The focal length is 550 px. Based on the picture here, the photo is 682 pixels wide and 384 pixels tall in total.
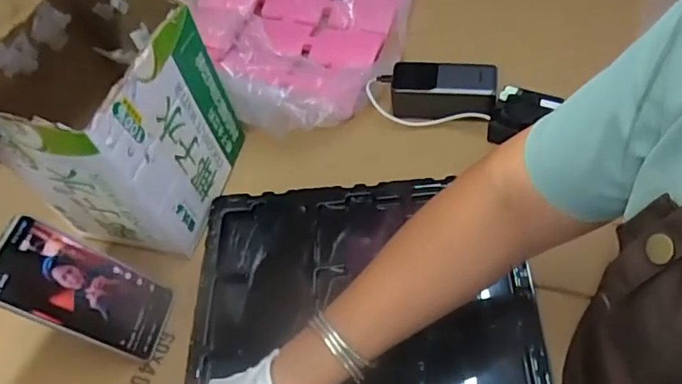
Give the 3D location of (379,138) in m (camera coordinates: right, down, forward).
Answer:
(0.051, -0.067, 0.705)

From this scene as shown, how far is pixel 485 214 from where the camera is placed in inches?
15.85

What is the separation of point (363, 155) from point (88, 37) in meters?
0.330

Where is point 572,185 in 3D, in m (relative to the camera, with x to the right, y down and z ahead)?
(0.153, -0.005, 0.348)

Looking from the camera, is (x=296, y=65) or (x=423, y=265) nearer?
(x=423, y=265)

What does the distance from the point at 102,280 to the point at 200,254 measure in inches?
4.09

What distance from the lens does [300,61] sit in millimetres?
639

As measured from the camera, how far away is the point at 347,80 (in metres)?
0.685

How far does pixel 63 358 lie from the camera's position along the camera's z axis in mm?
568

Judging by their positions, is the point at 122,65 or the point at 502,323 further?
the point at 122,65

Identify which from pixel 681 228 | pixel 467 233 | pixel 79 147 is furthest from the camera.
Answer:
pixel 79 147

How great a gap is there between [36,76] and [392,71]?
15.09 inches

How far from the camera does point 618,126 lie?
12.34 inches

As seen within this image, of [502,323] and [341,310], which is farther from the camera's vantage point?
[502,323]

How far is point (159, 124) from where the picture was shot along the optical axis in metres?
0.556

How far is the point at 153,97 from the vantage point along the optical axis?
54.4cm

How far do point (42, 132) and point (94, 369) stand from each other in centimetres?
23.6

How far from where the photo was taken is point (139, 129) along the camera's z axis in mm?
528

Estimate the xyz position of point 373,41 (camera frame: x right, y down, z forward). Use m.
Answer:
(0.051, -0.219, 0.814)

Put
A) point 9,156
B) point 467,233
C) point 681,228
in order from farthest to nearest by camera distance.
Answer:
point 9,156, point 467,233, point 681,228

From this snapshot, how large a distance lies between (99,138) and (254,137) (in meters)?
0.248

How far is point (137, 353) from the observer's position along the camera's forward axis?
56.0 cm

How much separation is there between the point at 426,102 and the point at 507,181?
0.304 meters
